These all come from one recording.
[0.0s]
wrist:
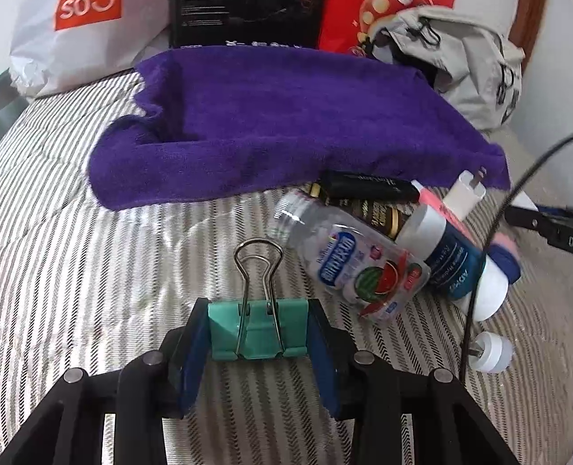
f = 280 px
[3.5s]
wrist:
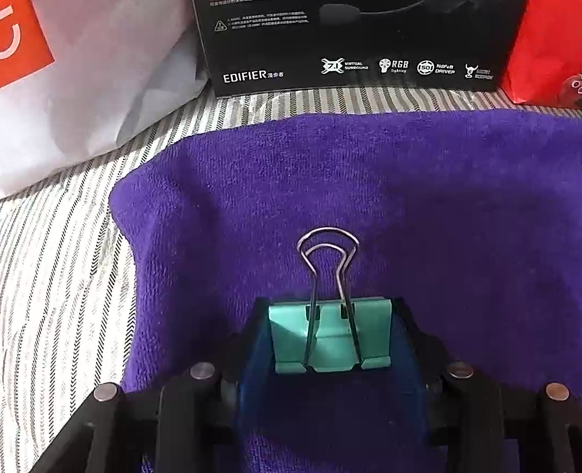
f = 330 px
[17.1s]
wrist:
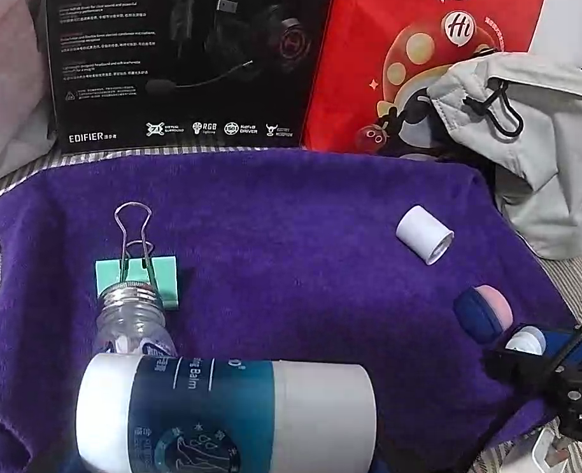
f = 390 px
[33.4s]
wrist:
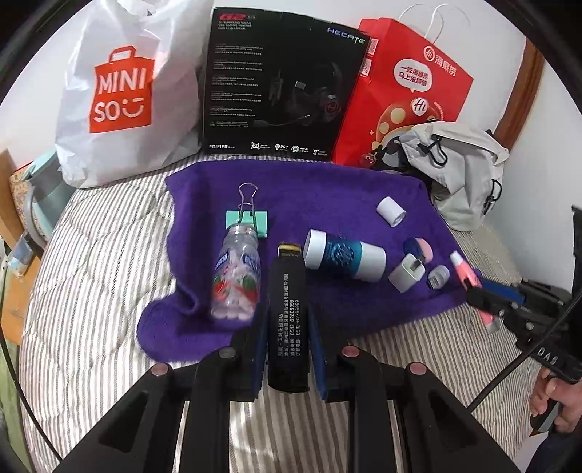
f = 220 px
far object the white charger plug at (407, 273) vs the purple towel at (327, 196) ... The purple towel
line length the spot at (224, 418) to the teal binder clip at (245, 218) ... 18.3 cm
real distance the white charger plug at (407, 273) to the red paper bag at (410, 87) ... 27.3 cm
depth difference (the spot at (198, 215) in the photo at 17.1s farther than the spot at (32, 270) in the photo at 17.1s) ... 8.4 cm
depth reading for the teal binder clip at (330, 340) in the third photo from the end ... 10.7 cm
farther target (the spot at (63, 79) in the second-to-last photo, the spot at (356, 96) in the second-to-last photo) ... The spot at (356, 96) in the second-to-last photo
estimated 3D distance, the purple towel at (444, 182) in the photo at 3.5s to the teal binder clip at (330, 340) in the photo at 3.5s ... 9.1 cm
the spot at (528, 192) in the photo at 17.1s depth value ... 29.1 cm
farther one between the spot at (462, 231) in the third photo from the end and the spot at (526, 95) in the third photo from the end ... The spot at (526, 95) in the third photo from the end
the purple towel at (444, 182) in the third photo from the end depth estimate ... 14.2 cm
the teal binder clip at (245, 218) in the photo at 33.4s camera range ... 21.2 cm
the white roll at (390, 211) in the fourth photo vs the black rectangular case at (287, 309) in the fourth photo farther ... The white roll
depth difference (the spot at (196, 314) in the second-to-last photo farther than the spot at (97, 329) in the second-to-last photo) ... 4.9 cm
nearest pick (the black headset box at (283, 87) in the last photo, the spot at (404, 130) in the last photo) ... The black headset box at (283, 87) in the last photo
